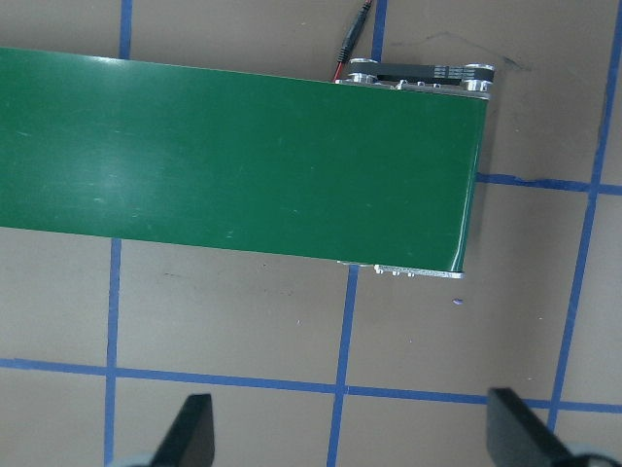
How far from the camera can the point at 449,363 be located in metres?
0.479

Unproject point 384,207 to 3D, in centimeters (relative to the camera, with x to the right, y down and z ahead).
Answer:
(6.0, -2.2, 38.7)

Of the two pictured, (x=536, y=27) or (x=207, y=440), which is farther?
(x=536, y=27)

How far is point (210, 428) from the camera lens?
14.2 cm

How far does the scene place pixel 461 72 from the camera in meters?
0.381

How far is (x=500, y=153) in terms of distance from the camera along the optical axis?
17.61 inches

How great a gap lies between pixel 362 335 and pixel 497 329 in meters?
0.143

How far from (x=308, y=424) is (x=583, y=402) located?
30.1cm

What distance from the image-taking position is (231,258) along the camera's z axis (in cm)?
45.7

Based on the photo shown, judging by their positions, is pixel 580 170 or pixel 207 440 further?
pixel 580 170

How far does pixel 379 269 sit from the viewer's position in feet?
1.315

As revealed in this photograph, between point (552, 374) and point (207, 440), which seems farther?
point (552, 374)

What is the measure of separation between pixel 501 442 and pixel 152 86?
13.86 inches

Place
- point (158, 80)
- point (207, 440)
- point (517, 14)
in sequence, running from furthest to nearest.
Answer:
1. point (517, 14)
2. point (158, 80)
3. point (207, 440)

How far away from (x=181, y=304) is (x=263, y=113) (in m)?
0.217

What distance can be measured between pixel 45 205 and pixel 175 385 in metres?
0.223

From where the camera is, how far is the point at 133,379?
47.4cm

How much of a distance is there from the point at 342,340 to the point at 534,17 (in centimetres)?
36.9

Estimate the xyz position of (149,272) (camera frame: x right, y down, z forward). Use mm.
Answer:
(-169, 41, 458)

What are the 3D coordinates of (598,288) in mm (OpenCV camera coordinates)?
(297, 58, 470)

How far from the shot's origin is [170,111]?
37.1 cm

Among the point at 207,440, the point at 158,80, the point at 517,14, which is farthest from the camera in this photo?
the point at 517,14

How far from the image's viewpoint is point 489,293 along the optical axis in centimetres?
46.8
